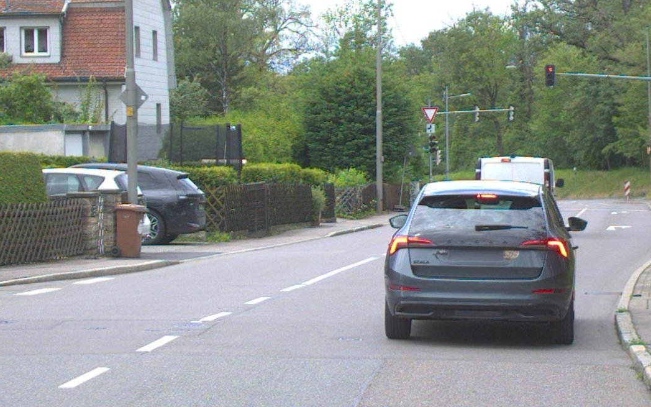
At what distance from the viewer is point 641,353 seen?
18450mm

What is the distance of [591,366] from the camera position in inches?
683

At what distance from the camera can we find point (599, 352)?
1846cm

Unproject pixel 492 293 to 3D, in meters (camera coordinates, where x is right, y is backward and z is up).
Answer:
(1.42, -18.15, -0.76)

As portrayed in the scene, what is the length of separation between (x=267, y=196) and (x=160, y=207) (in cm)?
1356

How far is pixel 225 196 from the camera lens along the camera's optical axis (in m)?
47.9

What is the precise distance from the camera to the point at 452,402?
14339mm

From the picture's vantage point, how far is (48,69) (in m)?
75.9

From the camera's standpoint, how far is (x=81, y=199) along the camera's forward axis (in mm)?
38225

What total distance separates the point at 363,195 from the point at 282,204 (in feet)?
59.9

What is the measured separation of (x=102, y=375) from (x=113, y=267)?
51.2ft

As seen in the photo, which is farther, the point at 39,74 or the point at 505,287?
the point at 39,74

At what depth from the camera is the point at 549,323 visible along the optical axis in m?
18.2

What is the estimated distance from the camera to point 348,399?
576 inches

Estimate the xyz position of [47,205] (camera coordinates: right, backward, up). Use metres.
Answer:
(-4.50, -34.52, -0.04)

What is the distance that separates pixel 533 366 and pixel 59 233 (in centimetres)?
1724

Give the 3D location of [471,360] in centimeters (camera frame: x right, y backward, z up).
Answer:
(121, -1754, -128)

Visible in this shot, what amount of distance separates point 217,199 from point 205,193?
0.31 m

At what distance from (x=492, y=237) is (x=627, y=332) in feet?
10.7
